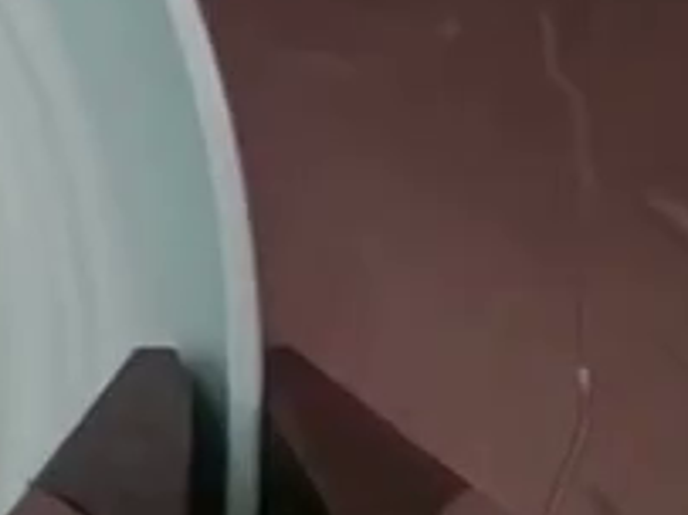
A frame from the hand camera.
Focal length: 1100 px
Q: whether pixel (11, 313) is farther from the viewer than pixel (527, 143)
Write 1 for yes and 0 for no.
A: 0
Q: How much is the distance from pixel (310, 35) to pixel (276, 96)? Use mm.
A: 11
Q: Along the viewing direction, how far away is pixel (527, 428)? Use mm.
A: 141
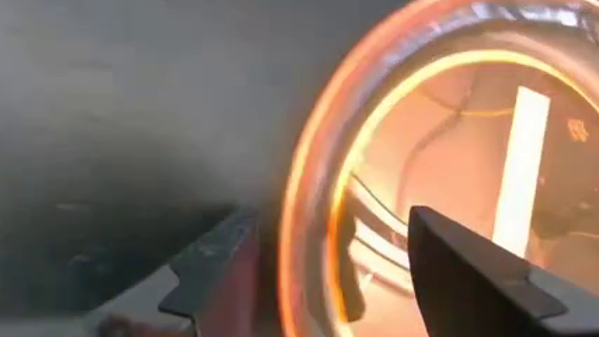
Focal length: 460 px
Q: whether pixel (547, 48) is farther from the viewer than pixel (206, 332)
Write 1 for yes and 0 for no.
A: 1
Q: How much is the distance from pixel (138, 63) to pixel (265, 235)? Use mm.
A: 56
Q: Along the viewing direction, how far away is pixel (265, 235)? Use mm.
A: 123
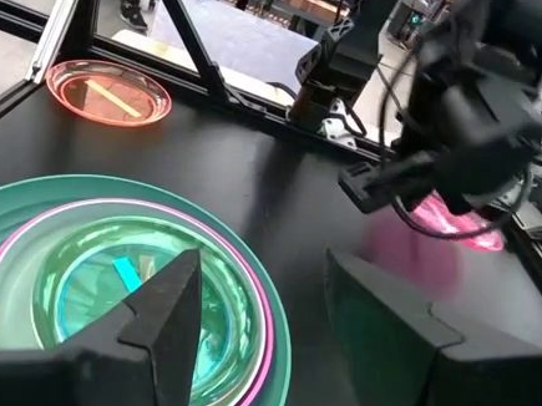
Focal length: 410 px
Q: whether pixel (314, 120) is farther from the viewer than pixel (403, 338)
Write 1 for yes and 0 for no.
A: 1
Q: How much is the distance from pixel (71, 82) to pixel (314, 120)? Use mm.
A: 342
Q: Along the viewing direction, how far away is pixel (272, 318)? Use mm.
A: 303
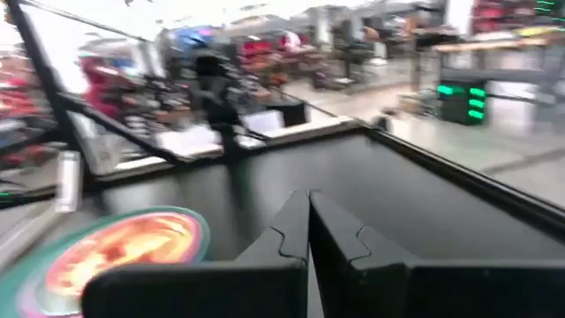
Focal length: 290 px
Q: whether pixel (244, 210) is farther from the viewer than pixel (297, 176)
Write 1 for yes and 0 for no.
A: 0
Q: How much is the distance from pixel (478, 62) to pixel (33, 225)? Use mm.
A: 4185
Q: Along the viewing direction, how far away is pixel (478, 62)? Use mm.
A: 3382
